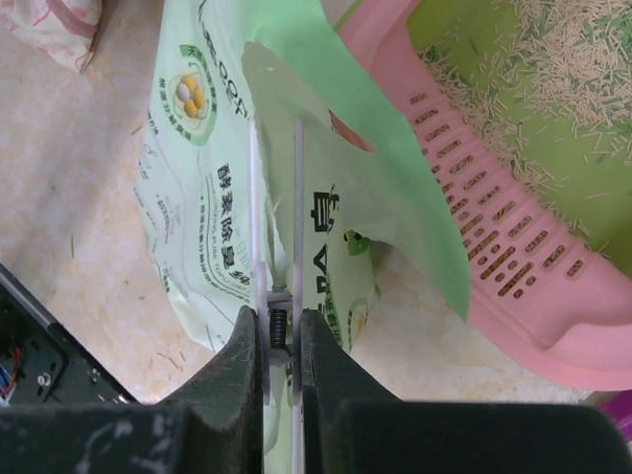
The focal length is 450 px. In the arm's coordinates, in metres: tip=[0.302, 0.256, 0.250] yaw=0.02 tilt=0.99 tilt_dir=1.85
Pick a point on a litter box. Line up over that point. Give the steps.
Litter box: at (609, 321)
Where the gripper would land: (399, 298)
Error right in the picture ≈ 0.122 m
Error up in the picture ≈ -0.007 m
Picture right, in the arm's axes = (cos(yaw), sin(yaw)) = (cos(0.02), sin(0.02)) = (1.000, 0.020)
Picture up, in the arm's axes = (-sin(yaw), cos(yaw)) = (-0.020, 1.000)
Move = error right × picture right + error up × picture up = 0.122 × (1.000, 0.020) + (-0.007) × (-0.020, 1.000) = (0.122, -0.005) m
Target = tip + move = (0.302, 0.256) + (0.122, -0.005) = (0.424, 0.251) m
Distance to move = √(0.122² + (-0.005)²) = 0.122 m
Lined up before the move (within 0.02 m)? 0.122 ≥ 0.02, so no
